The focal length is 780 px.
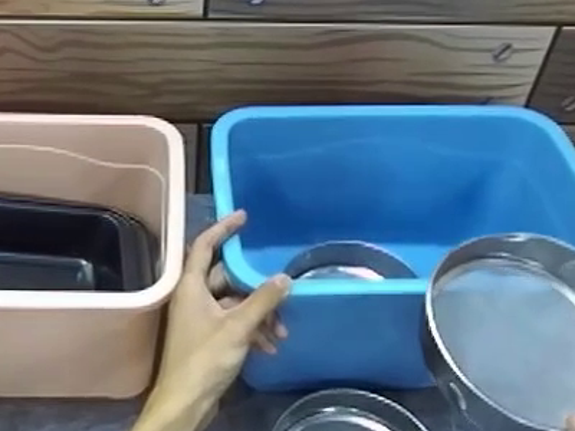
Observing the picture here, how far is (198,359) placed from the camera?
0.54m

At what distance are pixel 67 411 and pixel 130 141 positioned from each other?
0.862ft

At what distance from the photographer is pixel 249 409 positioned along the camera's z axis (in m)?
0.72

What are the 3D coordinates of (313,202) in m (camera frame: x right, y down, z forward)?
(0.026, -0.014, 0.833)

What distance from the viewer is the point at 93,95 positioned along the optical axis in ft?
2.63

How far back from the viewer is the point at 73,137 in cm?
74.5

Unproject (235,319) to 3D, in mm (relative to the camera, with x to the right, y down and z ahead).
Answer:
(-37, 74, 556)

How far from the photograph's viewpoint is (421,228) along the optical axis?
0.88 meters

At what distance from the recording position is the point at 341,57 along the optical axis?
2.640 feet

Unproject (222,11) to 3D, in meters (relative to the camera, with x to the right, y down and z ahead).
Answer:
(-0.063, -0.196, 0.747)

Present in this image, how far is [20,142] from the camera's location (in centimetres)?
73.2

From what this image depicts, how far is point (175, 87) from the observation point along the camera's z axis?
2.651 ft

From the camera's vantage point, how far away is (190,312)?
1.836ft
